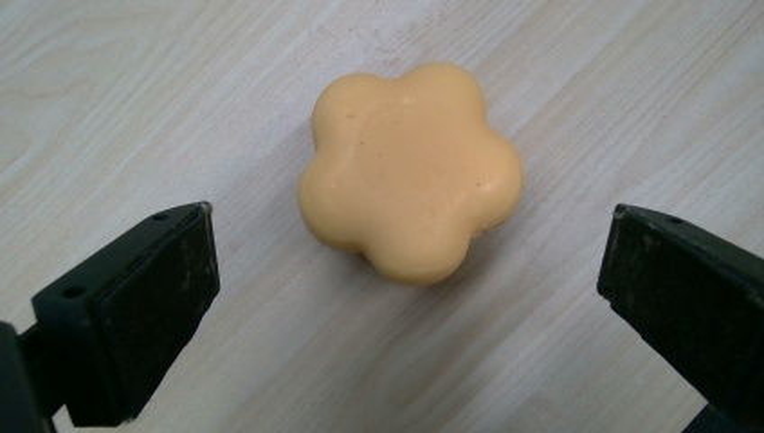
Operator: Planning a pinch grasp: is the orange flower-shaped soap at pixel (411, 172) narrower than the 0.1m finger gap?
1) Yes
2) No
Robot: 1)
Operator: Quick one: depth of the orange flower-shaped soap at pixel (411, 172)?
1) 0.405m
2) 0.103m
3) 0.256m
4) 0.162m
Robot: 2)
